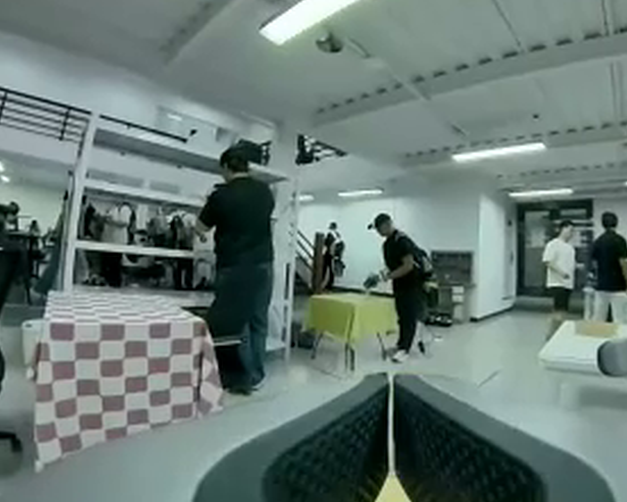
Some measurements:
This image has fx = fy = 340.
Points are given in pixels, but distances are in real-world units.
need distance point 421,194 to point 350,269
about 1.81 metres
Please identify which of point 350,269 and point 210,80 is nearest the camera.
point 210,80
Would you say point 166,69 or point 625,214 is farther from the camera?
point 625,214
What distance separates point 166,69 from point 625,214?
about 6.58 metres
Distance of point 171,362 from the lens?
about 1.35 metres
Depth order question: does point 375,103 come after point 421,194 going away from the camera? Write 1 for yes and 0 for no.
0
